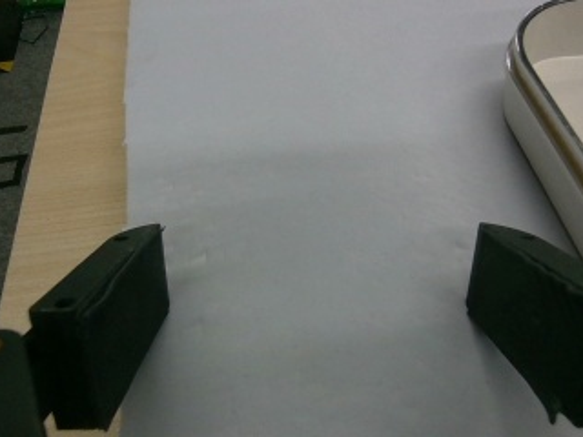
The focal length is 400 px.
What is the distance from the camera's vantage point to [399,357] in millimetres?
97

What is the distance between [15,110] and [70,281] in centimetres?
112.8

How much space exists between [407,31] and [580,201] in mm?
100

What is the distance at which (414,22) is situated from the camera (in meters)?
0.17

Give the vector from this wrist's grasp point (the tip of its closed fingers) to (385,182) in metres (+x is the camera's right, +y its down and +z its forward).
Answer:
(0.021, -0.019, 0.010)

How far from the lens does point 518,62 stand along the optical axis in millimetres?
115

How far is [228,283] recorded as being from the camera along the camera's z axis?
0.11 m

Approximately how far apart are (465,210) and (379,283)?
0.120 feet

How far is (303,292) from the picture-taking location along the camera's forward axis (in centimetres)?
10.6

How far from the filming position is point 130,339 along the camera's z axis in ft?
0.24

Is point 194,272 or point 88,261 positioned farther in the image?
point 194,272

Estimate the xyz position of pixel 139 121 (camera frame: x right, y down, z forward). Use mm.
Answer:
(-53, -34, 137)

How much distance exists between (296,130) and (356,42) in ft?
0.17

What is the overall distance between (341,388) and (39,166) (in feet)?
0.44

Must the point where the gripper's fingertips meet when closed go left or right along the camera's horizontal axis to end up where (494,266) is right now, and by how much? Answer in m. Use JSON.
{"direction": "right", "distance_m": 0.033}

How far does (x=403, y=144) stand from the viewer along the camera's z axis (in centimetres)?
13.2

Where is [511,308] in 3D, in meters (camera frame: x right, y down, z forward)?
(0.042, 0.017, 0.076)

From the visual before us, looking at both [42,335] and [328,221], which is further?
[328,221]

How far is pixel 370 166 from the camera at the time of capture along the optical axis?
12.7 cm

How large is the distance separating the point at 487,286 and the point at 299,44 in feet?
0.39

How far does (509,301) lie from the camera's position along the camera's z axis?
77mm

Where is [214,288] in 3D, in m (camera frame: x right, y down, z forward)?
(-0.021, 0.019, 0.106)

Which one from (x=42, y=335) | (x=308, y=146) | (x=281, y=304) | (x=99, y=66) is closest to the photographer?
(x=42, y=335)

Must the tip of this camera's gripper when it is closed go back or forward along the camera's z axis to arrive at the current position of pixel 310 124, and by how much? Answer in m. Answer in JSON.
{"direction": "forward", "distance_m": 0.023}

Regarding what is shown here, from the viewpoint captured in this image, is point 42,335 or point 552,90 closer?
point 42,335

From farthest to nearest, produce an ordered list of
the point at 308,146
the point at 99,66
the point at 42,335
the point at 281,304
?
the point at 99,66, the point at 308,146, the point at 281,304, the point at 42,335

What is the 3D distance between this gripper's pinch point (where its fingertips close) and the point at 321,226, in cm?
0.6
